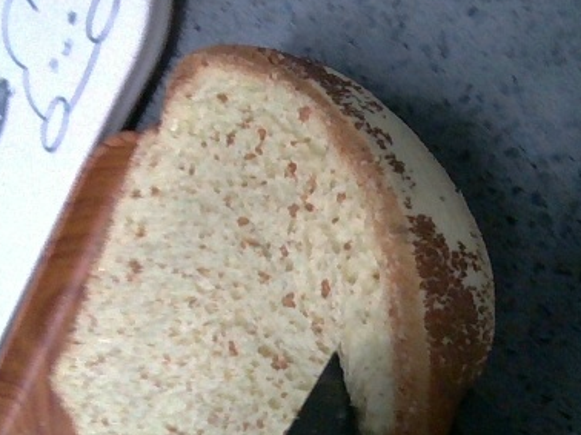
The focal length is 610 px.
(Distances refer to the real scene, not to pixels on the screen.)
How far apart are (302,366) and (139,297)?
2.22 inches

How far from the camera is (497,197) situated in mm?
118

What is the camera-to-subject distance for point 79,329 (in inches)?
6.80

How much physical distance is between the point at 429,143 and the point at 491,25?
2.6 centimetres

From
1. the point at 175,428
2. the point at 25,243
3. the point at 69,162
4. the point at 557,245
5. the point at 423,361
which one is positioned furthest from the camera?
the point at 25,243

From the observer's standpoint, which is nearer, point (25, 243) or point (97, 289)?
point (97, 289)

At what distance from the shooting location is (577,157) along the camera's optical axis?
0.354 feet

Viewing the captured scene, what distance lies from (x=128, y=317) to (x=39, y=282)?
0.077 m

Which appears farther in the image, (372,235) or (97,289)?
(97,289)

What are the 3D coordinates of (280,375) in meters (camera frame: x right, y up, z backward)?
(-0.002, -0.028, -0.109)

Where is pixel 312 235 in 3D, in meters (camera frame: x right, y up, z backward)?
(0.004, -0.003, -0.098)

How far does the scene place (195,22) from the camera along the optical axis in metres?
0.180

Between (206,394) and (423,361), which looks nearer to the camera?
(423,361)

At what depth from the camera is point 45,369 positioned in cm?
23.3

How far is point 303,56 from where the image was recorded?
15.2 centimetres

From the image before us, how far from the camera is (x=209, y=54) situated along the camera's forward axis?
0.117 meters

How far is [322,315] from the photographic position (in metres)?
0.099

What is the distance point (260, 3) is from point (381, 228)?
0.102m

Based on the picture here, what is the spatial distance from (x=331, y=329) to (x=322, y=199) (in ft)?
0.068

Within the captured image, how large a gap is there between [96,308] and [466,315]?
112 mm

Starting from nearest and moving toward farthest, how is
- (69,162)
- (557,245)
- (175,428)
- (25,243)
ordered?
1. (557,245)
2. (175,428)
3. (69,162)
4. (25,243)

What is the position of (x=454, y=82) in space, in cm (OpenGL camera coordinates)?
(3.4, 2.8, -12.4)

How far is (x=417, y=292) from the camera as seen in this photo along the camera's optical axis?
0.252 ft
